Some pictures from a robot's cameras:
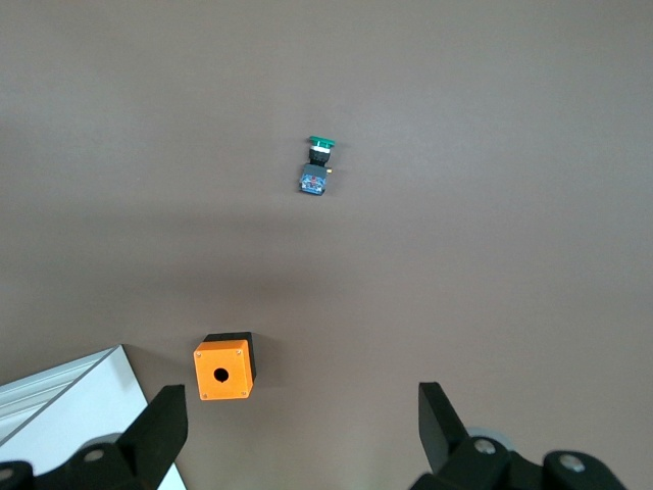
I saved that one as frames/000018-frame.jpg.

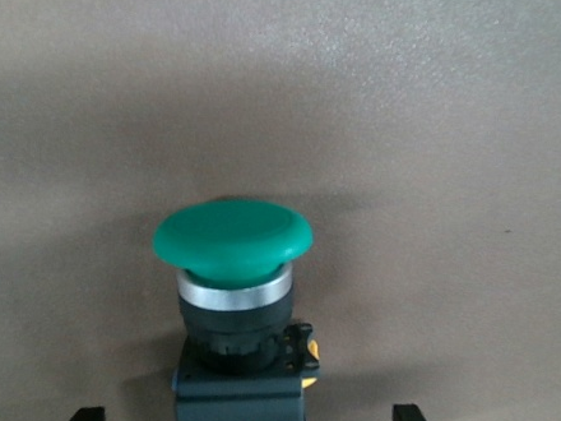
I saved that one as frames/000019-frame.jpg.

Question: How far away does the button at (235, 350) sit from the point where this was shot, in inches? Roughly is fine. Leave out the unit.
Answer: 5

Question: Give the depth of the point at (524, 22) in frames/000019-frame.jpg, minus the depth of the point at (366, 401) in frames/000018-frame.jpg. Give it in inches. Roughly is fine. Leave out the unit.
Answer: -20

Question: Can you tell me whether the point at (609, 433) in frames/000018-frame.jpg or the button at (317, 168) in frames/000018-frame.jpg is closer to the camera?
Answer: button at (317, 168) in frames/000018-frame.jpg

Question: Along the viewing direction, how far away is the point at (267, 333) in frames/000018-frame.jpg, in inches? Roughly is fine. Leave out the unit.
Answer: 25

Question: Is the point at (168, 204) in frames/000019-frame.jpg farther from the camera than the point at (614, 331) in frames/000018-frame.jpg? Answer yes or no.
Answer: No.

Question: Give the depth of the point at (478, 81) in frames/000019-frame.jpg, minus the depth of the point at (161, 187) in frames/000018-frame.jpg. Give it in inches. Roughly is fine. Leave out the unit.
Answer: -18

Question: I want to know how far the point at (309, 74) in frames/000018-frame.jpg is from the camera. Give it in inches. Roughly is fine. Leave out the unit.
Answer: 22

